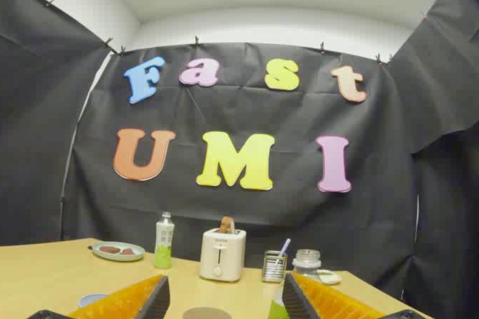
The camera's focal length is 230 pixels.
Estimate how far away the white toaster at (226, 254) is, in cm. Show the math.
Real size: about 13.0 cm
Edges: (201, 253), (244, 256)
Size in pixels = sqrt((244 - 201)^2 + (256 - 253)^2) = 43 px
Distance from the camera = focal length * real size / size in pixels = 230 * 13.0 / 43 = 69.5 cm
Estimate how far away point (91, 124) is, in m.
1.114
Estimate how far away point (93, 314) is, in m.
0.078
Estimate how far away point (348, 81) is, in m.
1.013
